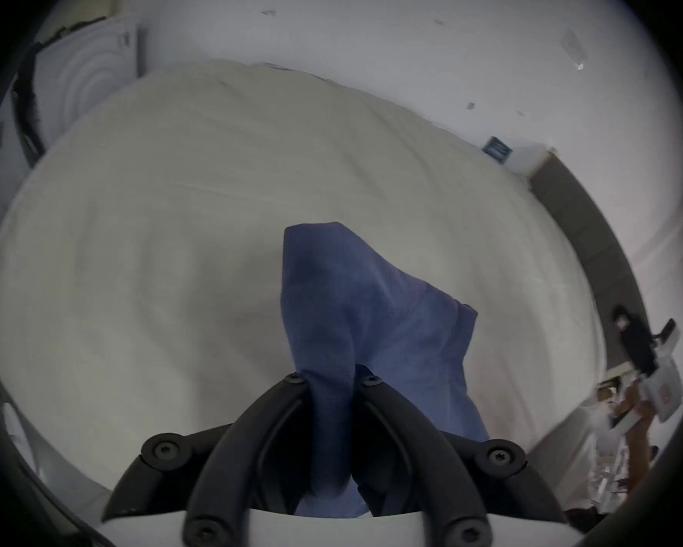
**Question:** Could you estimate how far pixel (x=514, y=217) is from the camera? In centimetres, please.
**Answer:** ~52.8 centimetres.

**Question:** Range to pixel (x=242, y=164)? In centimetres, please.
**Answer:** ~25.8 centimetres.

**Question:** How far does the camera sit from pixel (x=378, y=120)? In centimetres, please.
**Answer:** ~50.9 centimetres.

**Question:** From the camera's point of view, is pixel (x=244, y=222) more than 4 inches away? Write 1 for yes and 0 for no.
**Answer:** 1

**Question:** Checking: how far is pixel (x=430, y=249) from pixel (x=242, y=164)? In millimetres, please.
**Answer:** ~294 millimetres.

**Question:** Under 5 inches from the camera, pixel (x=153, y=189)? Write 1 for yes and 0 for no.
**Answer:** 0

